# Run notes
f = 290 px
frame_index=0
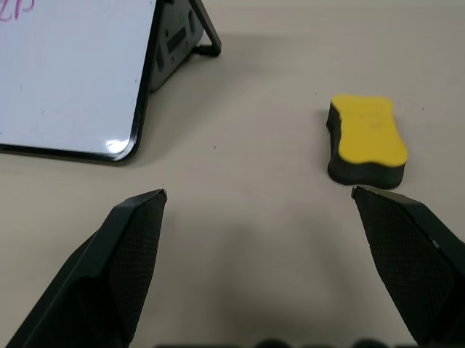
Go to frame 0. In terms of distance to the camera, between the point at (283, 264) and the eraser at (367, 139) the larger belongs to the eraser at (367, 139).
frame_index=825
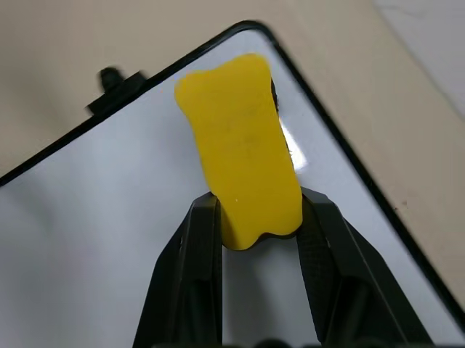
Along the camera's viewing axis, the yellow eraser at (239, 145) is 0.09 meters out.
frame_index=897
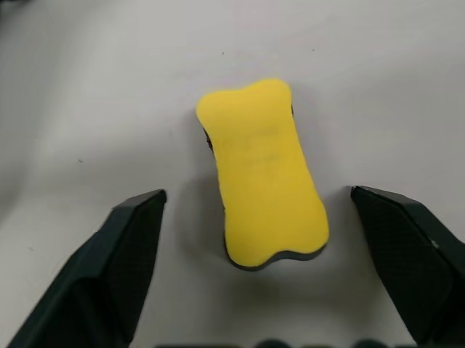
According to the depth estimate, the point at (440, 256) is 0.06 meters from the camera.
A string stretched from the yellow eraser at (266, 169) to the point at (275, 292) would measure 0.04 meters.
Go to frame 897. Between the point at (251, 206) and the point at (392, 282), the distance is 0.04 meters.
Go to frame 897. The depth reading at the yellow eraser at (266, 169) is 0.10 meters.
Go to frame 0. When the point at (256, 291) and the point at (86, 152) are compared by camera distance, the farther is the point at (86, 152).
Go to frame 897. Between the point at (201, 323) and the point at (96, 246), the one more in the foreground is the point at (96, 246).
